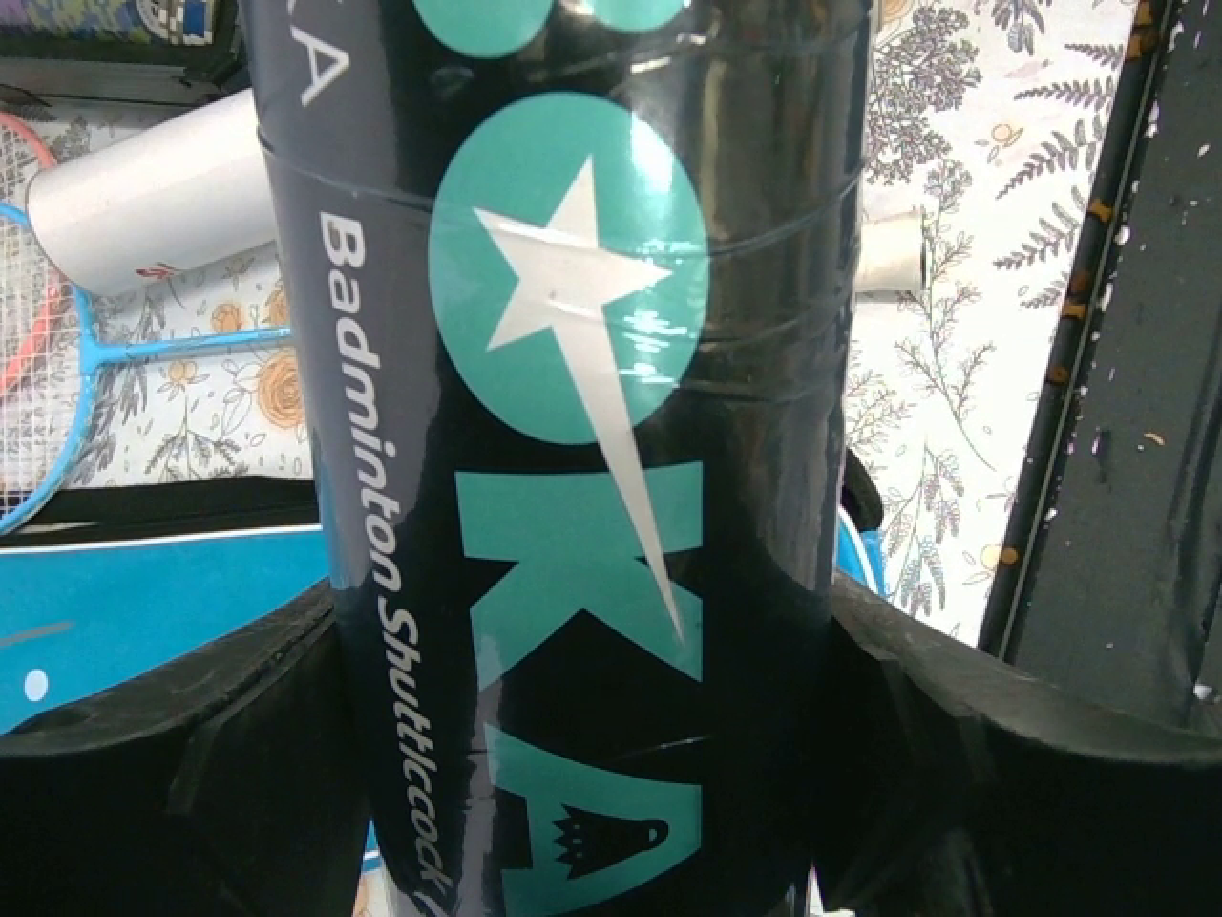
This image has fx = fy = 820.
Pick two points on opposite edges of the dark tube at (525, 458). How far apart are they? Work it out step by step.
Real span: about 5.5 cm
Opposite edges: (316, 458), (839, 458)
Apparent span = 839 - 316 = 523 px
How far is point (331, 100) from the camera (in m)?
0.067
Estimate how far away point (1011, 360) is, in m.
0.327
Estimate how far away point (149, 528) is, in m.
0.408
